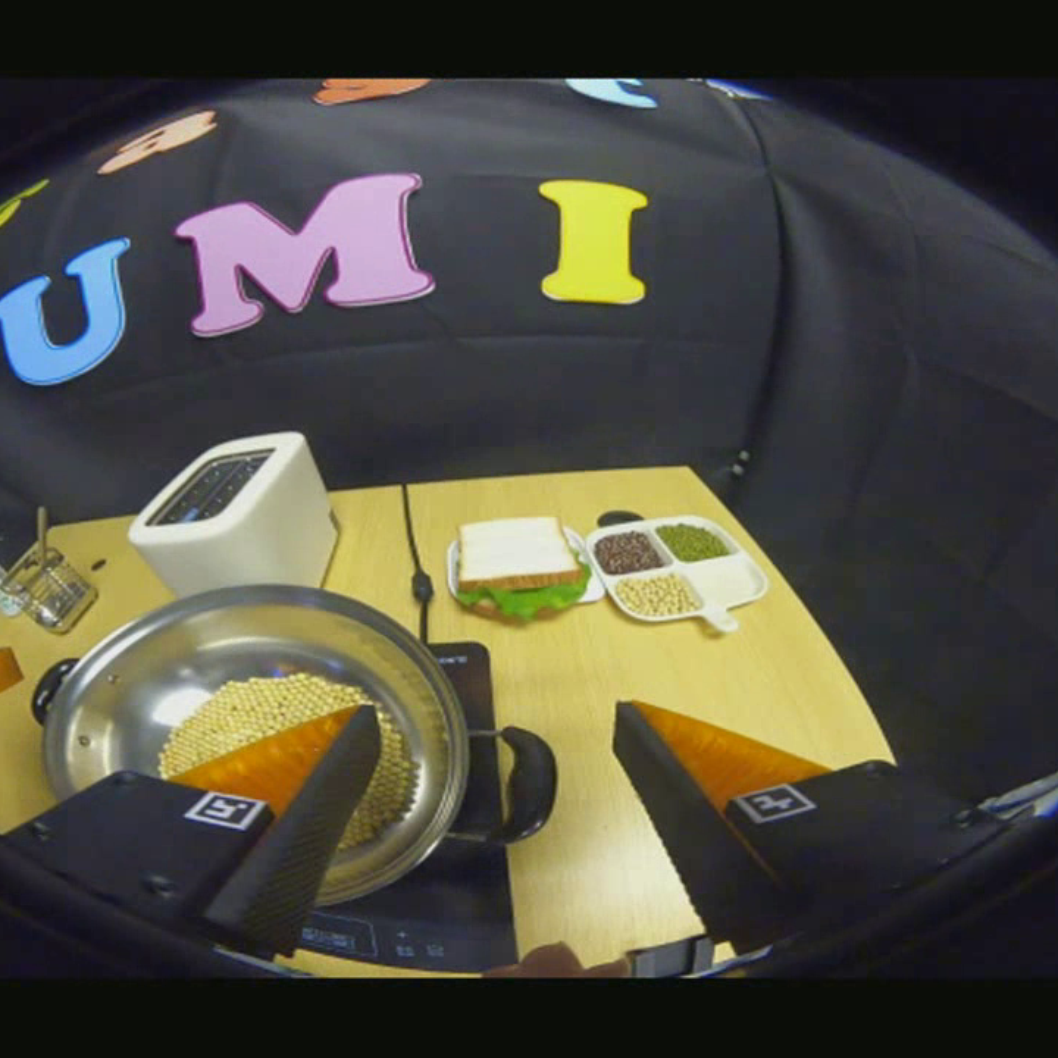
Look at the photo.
Width across the sandwich at (520, 567), please. (Unit: centimetres)
Answer:
about 9.9 centimeters
If I drew a straight line from the pot at (238, 634) to the sandwich at (520, 567), how long would it be? (Unit: centimetres)
Answer:
about 20.9 centimeters
Which one is less deep in the scene, the sandwich at (520, 567) or the toaster at (232, 526)?
Answer:
the toaster
